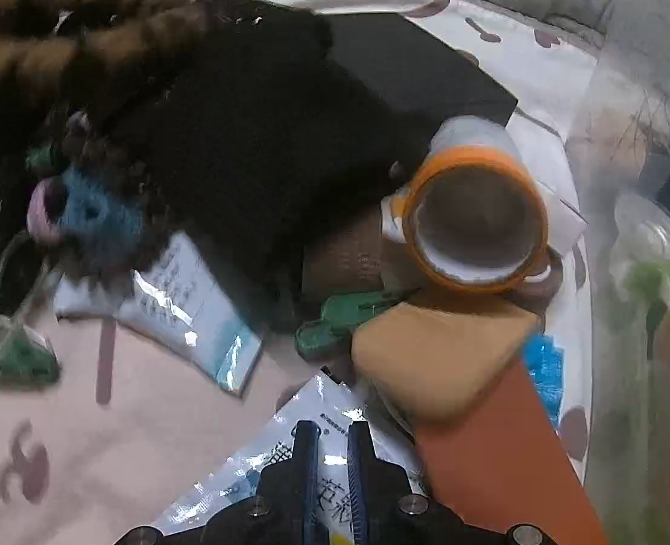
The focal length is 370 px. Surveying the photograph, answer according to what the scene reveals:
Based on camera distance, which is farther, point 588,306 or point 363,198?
point 588,306

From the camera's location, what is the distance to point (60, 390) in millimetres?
121

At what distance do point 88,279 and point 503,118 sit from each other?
21.2 centimetres

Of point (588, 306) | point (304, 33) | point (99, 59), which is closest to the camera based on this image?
point (99, 59)

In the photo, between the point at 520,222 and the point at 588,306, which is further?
the point at 588,306

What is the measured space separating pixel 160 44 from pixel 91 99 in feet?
0.122

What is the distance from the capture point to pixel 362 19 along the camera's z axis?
202 mm

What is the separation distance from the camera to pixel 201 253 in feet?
0.464

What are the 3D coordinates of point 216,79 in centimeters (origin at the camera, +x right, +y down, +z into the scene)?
(-4.6, -7.9, 12.9)

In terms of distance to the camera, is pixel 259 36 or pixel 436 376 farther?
pixel 259 36

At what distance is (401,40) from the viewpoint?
0.613 feet

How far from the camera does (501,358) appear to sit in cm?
11.3

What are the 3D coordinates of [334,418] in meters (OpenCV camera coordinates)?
(0.000, 0.050, 0.121)

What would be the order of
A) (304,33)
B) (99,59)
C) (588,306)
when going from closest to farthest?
(99,59) < (304,33) < (588,306)

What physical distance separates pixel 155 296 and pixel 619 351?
0.203m

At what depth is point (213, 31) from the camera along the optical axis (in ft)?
0.476

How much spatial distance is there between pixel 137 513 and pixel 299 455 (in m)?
0.075

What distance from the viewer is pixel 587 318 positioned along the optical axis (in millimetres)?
153

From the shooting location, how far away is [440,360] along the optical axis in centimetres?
11.4

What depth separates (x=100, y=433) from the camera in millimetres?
115

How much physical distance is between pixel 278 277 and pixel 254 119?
56 mm

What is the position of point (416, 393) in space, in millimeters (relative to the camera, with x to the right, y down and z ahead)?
(26, 37, 109)

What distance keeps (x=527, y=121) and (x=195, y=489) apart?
288 mm
